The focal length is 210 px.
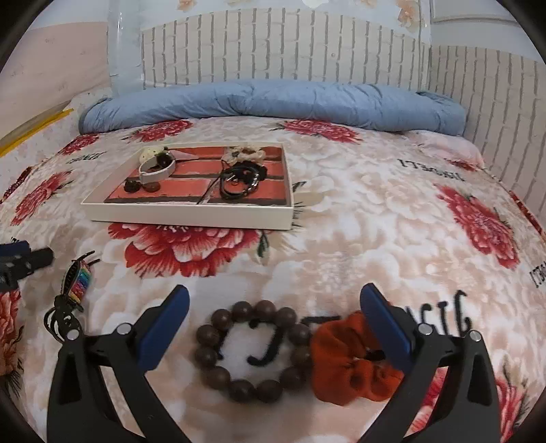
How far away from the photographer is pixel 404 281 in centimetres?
19.4

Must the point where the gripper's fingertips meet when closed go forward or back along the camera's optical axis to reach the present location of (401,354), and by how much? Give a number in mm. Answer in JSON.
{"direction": "back", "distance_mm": 72}

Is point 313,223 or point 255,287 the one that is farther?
point 313,223

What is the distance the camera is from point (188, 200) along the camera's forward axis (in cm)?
29.5

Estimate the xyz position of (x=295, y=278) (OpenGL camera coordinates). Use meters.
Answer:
(0.022, -0.056, -0.207)

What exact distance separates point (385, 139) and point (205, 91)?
28.82 inches

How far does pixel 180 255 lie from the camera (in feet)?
0.72

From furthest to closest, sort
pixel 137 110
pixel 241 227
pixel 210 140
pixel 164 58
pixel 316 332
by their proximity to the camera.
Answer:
pixel 164 58
pixel 137 110
pixel 210 140
pixel 241 227
pixel 316 332

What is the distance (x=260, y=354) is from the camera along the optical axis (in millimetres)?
145

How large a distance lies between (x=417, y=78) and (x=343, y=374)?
5.007ft

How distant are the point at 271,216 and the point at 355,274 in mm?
115

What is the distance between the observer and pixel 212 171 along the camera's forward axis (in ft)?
1.22

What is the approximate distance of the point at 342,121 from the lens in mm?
718

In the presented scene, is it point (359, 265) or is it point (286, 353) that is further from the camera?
point (359, 265)

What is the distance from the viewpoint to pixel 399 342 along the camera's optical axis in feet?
0.20

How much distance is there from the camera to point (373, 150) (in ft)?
1.70

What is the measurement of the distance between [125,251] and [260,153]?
0.29 meters

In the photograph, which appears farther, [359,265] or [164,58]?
[164,58]

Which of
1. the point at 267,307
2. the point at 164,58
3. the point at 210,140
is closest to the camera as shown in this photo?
the point at 267,307

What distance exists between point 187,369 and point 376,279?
0.645 feet

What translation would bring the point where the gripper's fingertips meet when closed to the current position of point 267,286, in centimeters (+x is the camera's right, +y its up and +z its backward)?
(-0.8, -2.5, -7.0)

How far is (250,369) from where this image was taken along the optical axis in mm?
133

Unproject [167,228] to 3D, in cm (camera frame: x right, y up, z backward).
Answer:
(-14.1, -0.6, -25.5)

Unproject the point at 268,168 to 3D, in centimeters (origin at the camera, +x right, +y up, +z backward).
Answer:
(-0.9, 10.3, -38.7)

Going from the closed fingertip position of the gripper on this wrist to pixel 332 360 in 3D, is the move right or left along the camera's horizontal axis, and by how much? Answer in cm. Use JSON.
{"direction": "right", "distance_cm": 3.9}

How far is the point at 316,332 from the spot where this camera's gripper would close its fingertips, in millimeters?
58

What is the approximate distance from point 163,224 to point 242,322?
6.78 inches
